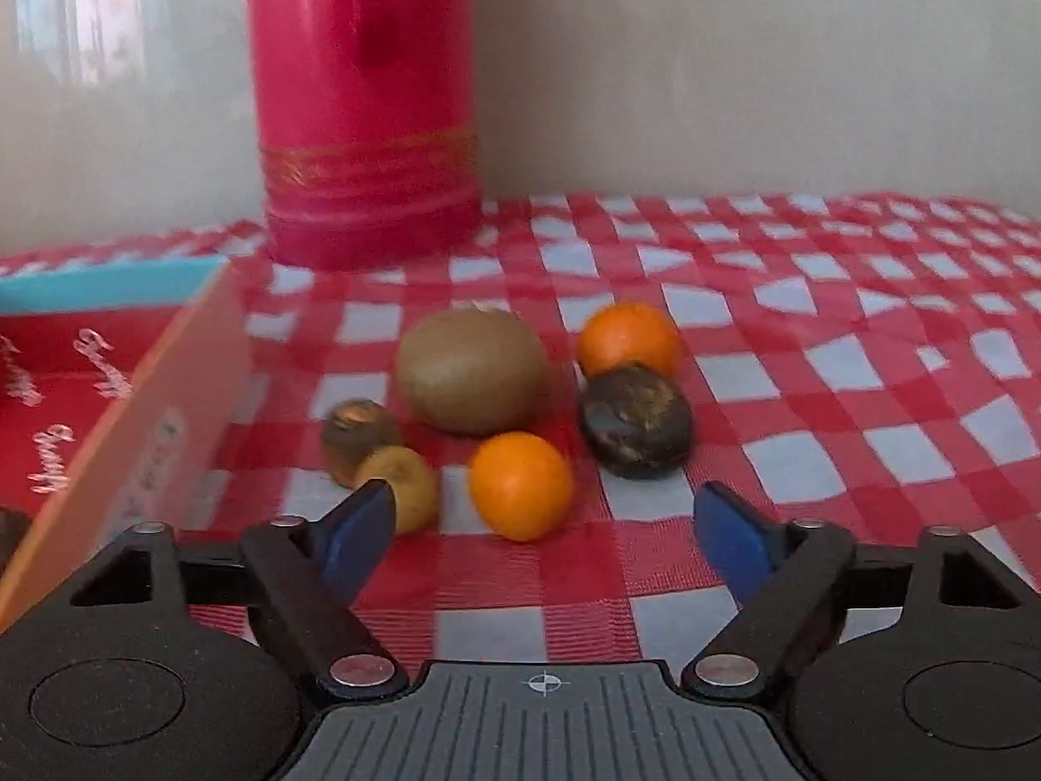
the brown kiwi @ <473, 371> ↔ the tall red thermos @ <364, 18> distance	19cm
